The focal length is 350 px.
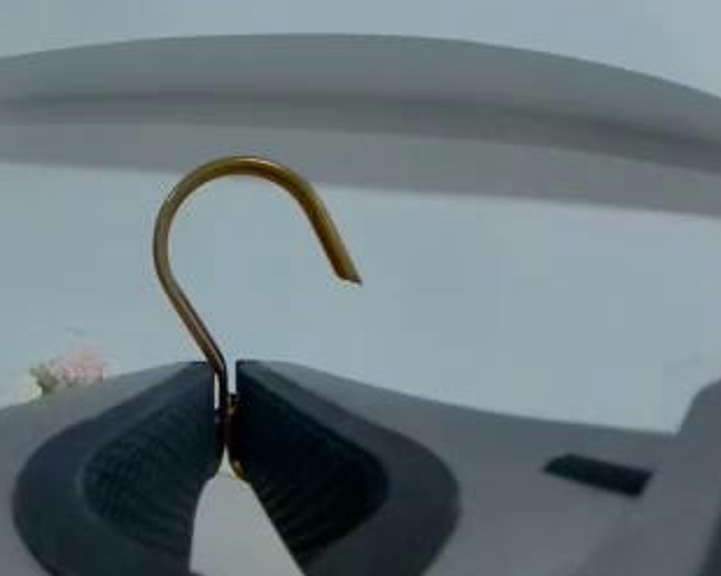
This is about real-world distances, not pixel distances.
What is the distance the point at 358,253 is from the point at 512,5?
1.364ft

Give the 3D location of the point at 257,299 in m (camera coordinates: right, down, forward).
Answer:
(-0.141, 0.020, 0.496)

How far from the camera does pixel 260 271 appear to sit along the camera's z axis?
498 mm

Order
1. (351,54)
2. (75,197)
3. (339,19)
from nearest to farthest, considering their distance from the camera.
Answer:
(339,19) < (351,54) < (75,197)

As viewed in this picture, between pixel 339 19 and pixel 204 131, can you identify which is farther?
pixel 204 131

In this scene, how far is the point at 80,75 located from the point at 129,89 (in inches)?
3.69

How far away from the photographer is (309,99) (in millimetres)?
512

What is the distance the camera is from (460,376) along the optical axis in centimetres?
53.1

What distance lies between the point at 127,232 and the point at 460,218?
51.6 centimetres

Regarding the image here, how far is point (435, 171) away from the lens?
1.779ft

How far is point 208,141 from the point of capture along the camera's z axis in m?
0.494

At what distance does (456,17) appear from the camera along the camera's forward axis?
395 mm

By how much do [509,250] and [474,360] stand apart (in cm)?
16.3

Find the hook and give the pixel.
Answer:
(234, 166)

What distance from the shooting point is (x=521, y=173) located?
1.848 ft

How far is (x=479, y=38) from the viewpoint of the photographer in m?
0.396

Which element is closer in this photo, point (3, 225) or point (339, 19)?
point (339, 19)

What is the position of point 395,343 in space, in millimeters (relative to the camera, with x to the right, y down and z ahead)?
(48, 76, 520)
